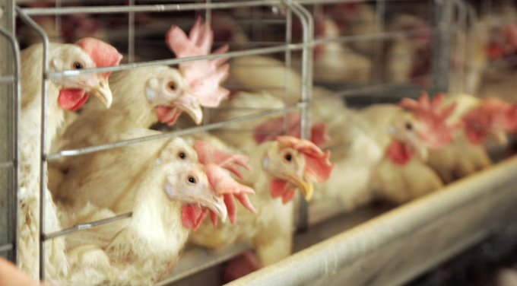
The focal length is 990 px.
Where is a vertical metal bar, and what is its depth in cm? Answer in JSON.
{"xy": [43, 128], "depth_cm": 110.9}
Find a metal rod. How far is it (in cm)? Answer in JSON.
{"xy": [238, 52], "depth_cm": 132.2}
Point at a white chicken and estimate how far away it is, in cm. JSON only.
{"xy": [55, 118], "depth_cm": 120.8}
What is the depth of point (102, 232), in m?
1.22
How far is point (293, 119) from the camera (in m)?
1.64
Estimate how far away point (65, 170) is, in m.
1.28
